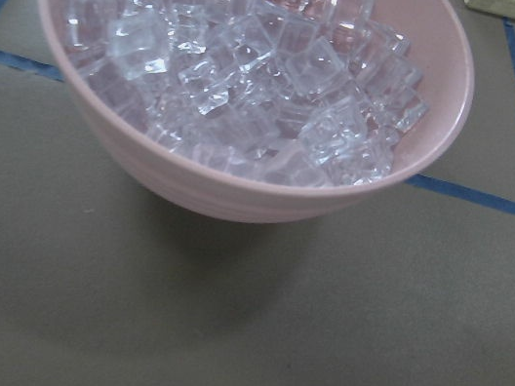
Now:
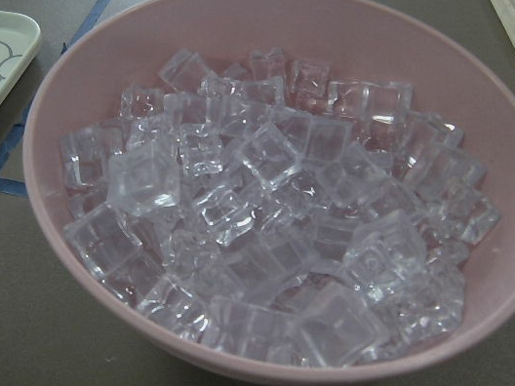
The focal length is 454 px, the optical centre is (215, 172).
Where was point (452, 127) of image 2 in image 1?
[401, 37]
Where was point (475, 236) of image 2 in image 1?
[406, 126]
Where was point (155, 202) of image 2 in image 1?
[145, 67]
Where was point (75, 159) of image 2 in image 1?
[73, 21]
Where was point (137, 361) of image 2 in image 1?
[111, 213]
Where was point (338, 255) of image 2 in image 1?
[295, 134]
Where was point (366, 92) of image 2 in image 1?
[334, 0]
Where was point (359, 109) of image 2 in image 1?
[326, 16]
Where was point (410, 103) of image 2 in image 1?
[369, 15]
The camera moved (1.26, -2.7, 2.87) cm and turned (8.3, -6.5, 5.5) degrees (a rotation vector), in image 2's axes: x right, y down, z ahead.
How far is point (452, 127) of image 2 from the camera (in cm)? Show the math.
Match in image 1: (401, 37)
Lens distortion: small
Corrected for the turn = (401, 37) rotated by (-8.3, 6.5, -5.5) degrees = (445, 81)
Shift in y = 81 - 127 = -46 px
Pixels from centre = 81 - 172 = -91 px
Depth = (focal length × move down - pixels from centre × move ahead) / shift = (454 × (-2.7) - (-91) × 2.87) / (-46) = (-1225.8 - (-261.17)) / (-46) = -964.63 / (-46) = 21.0 cm
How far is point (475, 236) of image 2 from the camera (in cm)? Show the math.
Match in image 1: (406, 126)
Lens distortion: small
Corrected for the turn = (406, 126) rotated by (-8.3, 6.5, -5.5) degrees = (466, 170)
Shift in y = 170 - 236 = -66 px
Pixels from centre = 170 - 172 = -2 px
Depth = (focal length × move down - pixels from centre × move ahead) / shift = (454 × (-2.7) - (-2) × 2.87) / (-66) = (-1225.8 - (-5.74)) / (-66) = -1220.06 / (-66) = 18.5 cm
